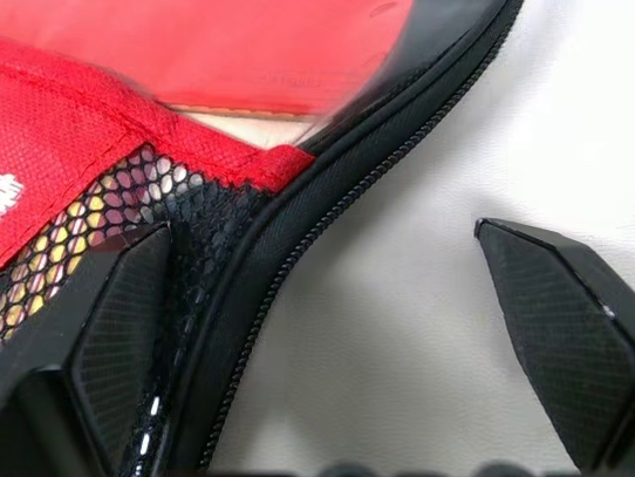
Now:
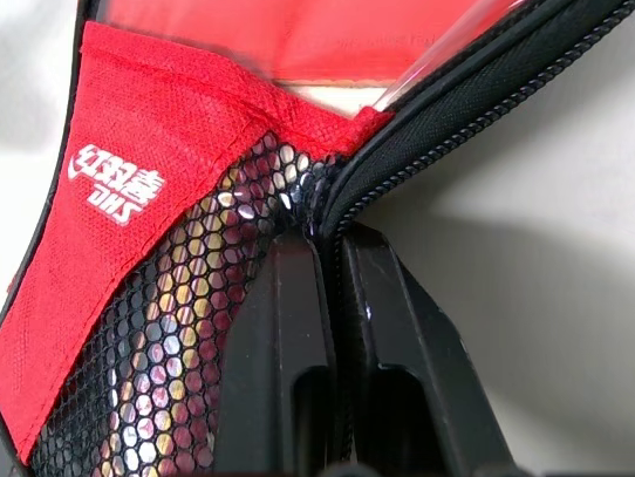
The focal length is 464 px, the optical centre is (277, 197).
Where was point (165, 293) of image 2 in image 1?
moved
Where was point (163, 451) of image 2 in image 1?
out of view
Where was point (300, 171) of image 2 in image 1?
moved
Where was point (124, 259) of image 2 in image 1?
moved
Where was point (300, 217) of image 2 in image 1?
on the gripper
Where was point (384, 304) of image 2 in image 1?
on the gripper
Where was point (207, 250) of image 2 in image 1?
moved
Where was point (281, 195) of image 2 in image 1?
moved
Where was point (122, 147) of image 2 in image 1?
moved
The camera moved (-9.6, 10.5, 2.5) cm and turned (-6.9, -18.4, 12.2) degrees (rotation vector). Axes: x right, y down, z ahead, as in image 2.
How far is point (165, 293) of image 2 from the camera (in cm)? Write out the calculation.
Match in image 1: it moved, so can't triangulate
Estimated depth ≈ 10.0 cm
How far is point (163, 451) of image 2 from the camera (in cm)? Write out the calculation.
Match in image 1: out of view, so can't triangulate
Estimated depth ≈ 9.1 cm
